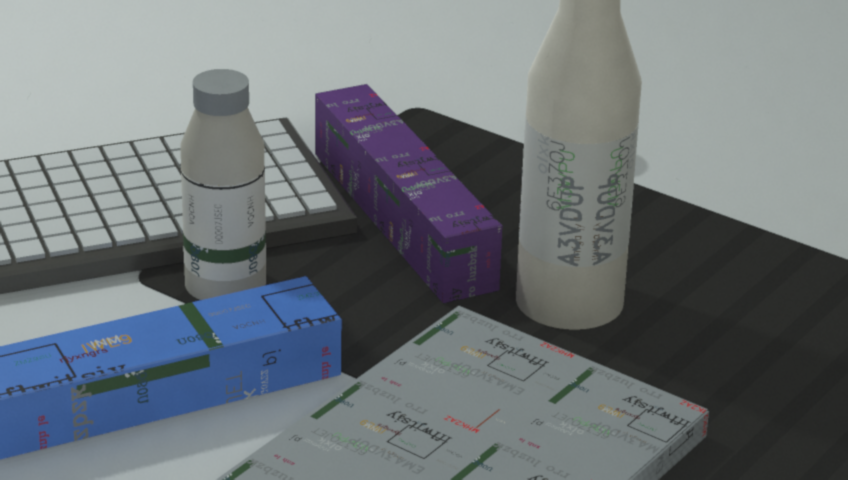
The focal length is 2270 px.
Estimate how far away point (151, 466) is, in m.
1.123
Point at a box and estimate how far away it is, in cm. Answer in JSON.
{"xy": [408, 193], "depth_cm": 127.4}
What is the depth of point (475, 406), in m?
1.143
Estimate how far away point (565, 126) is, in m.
1.175
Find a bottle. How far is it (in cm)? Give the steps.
Pixel: (223, 189)
Endpoints: (219, 69), (226, 294)
Apparent size = sqrt((226 - 219)^2 + (294 - 69)^2) = 225 px
Physical size ≈ 12.6 cm
Distance from the camera = focal length * physical size / apparent size = 2270 * 12.6 / 225 = 127.1 cm
